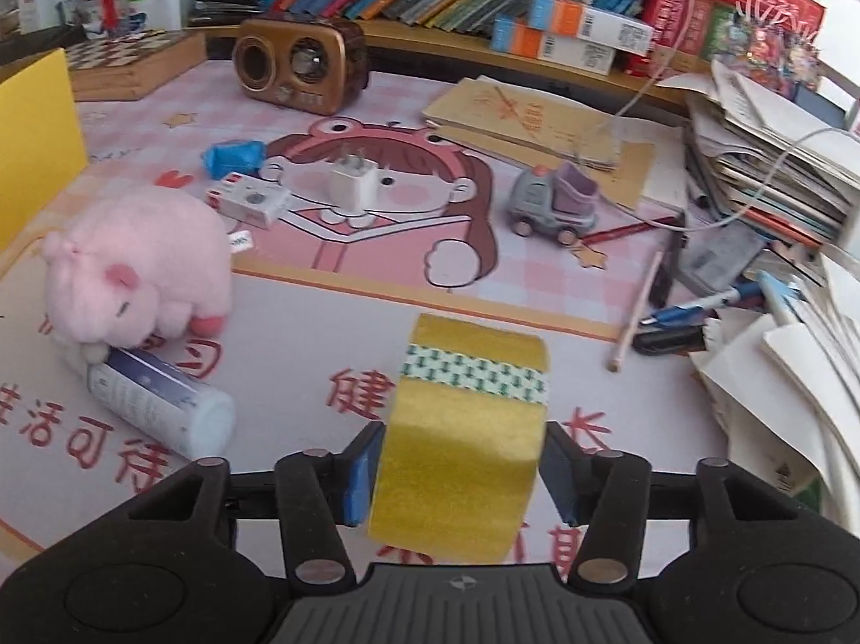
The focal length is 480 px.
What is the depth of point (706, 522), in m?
0.06
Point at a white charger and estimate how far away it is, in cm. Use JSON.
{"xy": [353, 184], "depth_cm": 29.9}
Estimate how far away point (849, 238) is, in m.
0.32
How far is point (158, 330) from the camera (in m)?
0.19
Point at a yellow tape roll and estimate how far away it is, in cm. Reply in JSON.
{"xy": [463, 437], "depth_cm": 11.4}
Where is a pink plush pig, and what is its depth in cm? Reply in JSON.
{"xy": [140, 270], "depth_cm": 15.8}
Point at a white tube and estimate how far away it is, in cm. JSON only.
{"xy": [164, 398], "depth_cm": 16.5}
